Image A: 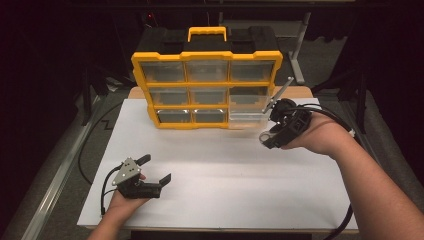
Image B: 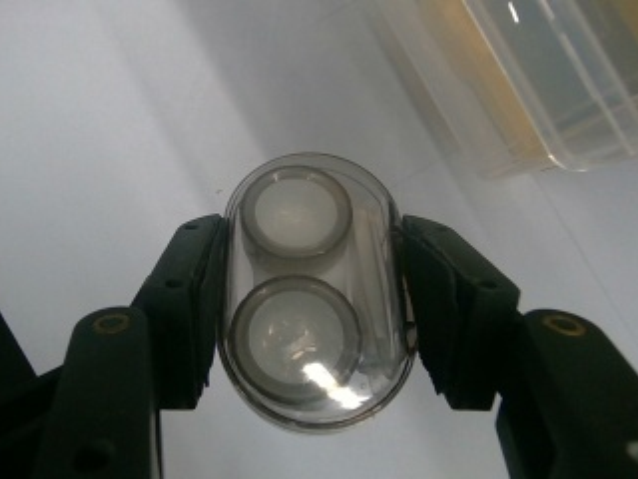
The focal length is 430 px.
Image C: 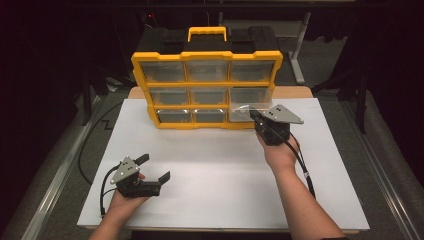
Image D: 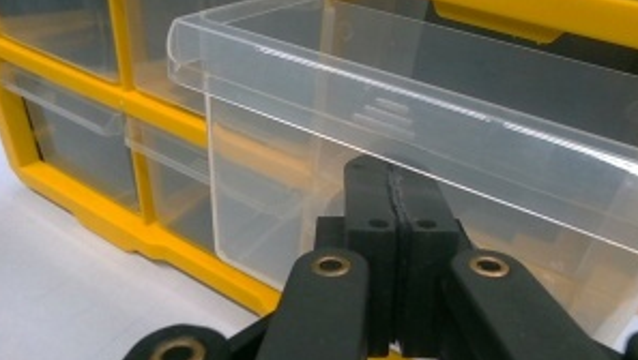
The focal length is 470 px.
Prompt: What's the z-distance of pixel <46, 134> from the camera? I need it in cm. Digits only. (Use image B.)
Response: 26

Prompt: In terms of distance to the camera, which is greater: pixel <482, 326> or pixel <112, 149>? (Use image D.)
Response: pixel <112, 149>

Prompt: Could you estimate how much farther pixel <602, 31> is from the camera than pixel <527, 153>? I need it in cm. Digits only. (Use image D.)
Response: 5

